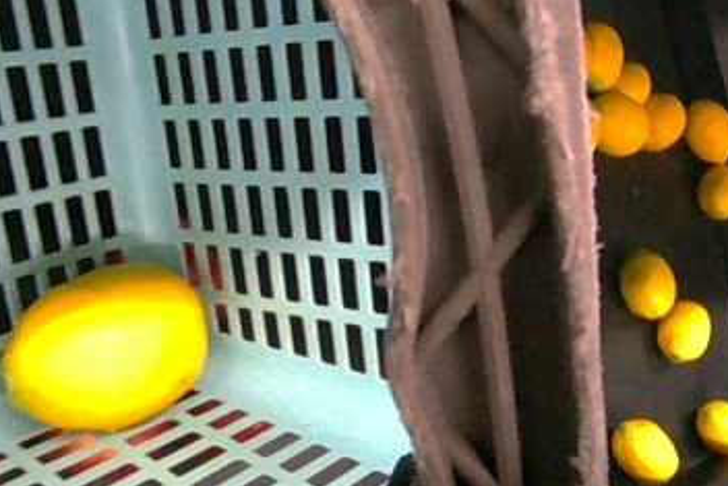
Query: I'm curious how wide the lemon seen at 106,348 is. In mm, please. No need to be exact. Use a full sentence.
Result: From the image, the width of the lemon seen at 106,348 is estimated at 78 mm.
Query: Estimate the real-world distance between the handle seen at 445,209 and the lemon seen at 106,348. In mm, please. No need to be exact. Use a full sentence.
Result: The distance of the handle seen at 445,209 from the lemon seen at 106,348 is about 258 mm.
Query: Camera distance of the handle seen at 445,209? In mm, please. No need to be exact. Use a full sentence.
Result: The camera is separated from the handle seen at 445,209 by 68 mm.
